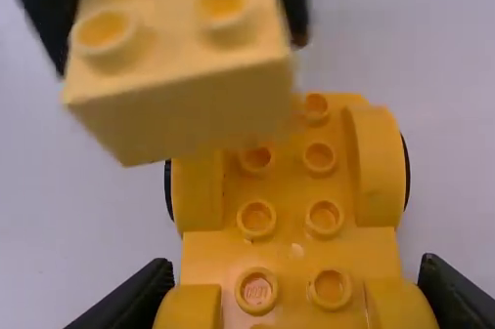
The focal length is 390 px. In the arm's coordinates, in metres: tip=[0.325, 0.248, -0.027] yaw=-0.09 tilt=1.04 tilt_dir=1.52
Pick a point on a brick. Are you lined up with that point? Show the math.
Brick: pixel (174, 46)
Going straight down, the gripper lands at: (294, 278)
Offset right in the picture ≈ -0.012 m
Offset up in the picture ≈ 0.017 m
Picture right, in the arm's axes = (cos(yaw), sin(yaw)) = (cos(-0.09), sin(-0.09)) = (0.996, -0.090)
Picture up, in the arm's axes = (-sin(yaw), cos(yaw)) = (0.090, 0.996)
Move = offset right × picture right + offset up × picture up = -0.012 × (0.996, -0.090) + 0.017 × (0.090, 0.996) = (-0.010, 0.018) m
Target = tip + move = (0.325, 0.248) + (-0.010, 0.018) = (0.315, 0.266) m
Distance to move = √((-0.010)² + 0.018²) = 0.021 m
Lined up (within 0.02 m)? 0.021 ≥ 0.02, so no
